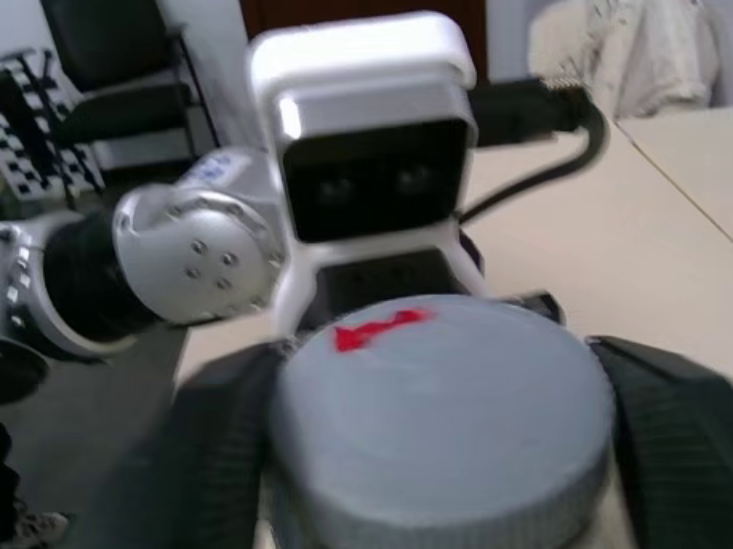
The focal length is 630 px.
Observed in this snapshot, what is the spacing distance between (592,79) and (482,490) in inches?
42.55

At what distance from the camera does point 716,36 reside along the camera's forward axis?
3.132 ft

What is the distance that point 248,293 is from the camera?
25.5cm

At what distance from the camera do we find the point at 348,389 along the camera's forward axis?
8.4cm

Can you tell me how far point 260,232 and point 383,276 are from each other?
93 mm

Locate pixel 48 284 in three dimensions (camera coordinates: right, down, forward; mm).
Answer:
(-136, 4, 272)

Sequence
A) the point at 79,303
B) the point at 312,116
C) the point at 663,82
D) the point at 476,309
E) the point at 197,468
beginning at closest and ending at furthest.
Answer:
the point at 197,468 < the point at 476,309 < the point at 312,116 < the point at 79,303 < the point at 663,82

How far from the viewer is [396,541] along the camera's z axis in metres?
0.070

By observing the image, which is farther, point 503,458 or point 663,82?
point 663,82

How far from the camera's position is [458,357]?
88 millimetres

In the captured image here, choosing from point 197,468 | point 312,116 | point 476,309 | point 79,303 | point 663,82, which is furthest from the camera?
point 663,82

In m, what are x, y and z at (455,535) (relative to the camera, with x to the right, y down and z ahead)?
(0.010, 0.029, 0.068)

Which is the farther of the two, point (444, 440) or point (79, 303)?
point (79, 303)

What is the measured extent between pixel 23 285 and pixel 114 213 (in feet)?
0.182

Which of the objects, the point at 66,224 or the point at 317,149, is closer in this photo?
the point at 317,149

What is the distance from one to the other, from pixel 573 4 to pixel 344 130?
1.108 m

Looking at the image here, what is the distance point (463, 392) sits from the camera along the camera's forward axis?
82 millimetres

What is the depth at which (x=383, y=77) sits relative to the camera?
0.134 m

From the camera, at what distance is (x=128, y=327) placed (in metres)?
0.277

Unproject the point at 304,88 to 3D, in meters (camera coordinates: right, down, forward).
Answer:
(-0.013, -0.039, 0.133)

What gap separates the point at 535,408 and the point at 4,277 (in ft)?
0.882

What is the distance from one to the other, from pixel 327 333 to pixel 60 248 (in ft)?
0.717

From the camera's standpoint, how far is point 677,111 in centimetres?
90.5
